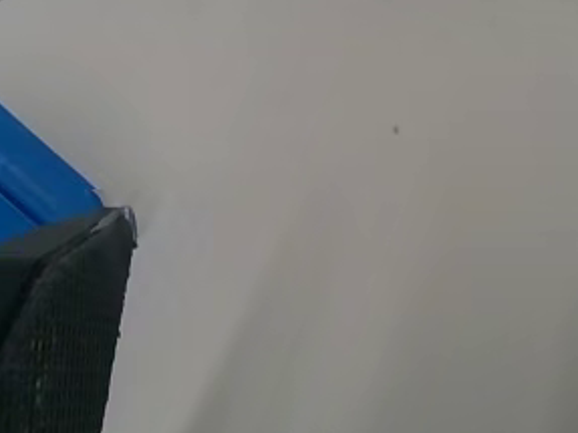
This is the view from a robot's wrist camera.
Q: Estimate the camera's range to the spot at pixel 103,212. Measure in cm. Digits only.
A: 10.1
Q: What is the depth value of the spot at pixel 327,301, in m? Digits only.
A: 0.196
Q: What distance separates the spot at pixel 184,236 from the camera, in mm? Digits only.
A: 218
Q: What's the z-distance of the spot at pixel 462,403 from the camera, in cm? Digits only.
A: 17.0
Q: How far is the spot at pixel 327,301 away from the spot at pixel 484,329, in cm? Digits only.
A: 3.9
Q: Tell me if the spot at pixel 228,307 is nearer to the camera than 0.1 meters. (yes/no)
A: no
